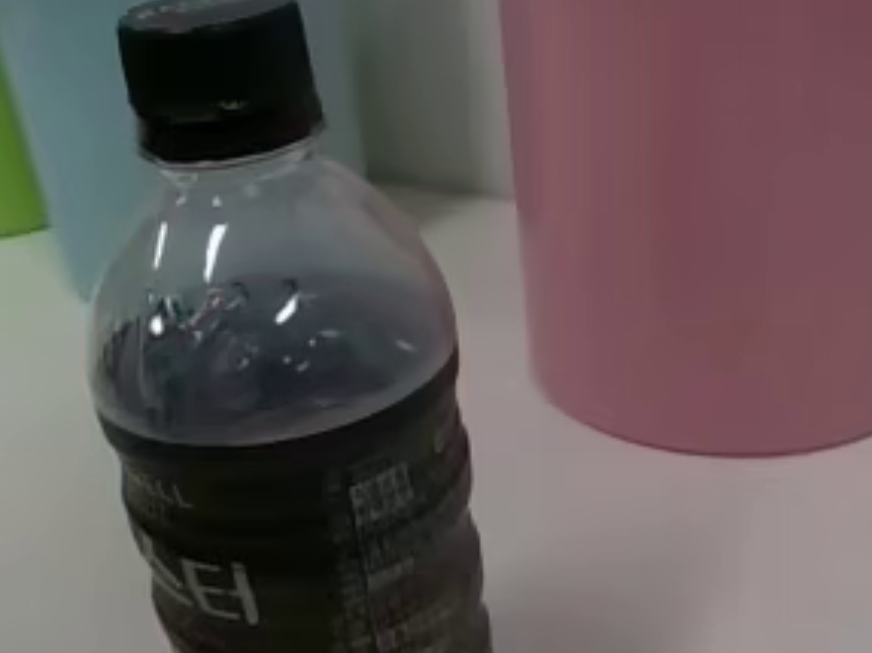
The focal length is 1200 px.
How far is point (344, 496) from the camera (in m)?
0.207
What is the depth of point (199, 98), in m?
0.187
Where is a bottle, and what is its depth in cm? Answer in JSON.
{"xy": [299, 466], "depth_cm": 20.0}
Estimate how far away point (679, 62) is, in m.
0.335
